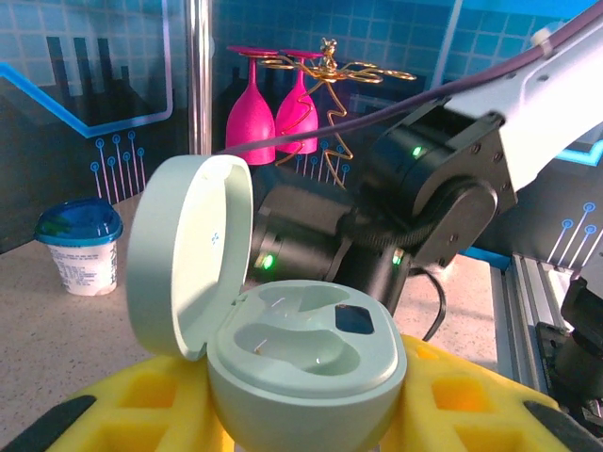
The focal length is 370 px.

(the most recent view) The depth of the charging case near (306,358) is 0.068 meters.
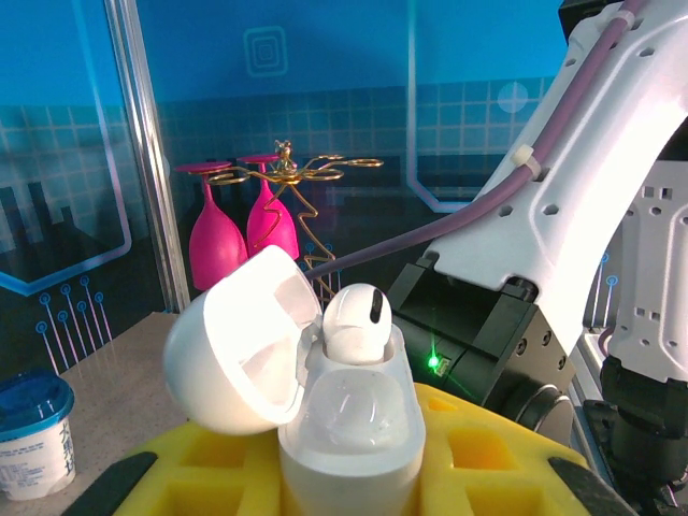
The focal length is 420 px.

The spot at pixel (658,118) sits 0.189 meters from the camera.
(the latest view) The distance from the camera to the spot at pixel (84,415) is 0.559 meters.
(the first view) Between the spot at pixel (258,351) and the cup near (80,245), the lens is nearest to the spot at pixel (258,351).
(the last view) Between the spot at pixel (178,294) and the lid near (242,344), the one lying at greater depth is the spot at pixel (178,294).
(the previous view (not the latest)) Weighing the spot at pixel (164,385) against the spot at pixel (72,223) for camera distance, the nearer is the spot at pixel (164,385).
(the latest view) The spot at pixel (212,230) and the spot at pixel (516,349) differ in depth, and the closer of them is the spot at pixel (516,349).
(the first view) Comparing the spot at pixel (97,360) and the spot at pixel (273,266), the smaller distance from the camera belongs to the spot at pixel (273,266).
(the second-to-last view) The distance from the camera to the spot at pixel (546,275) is 0.668 meters.
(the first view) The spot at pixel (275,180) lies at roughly 0.195 meters from the camera.
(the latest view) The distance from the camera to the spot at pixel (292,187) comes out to 0.568 meters.
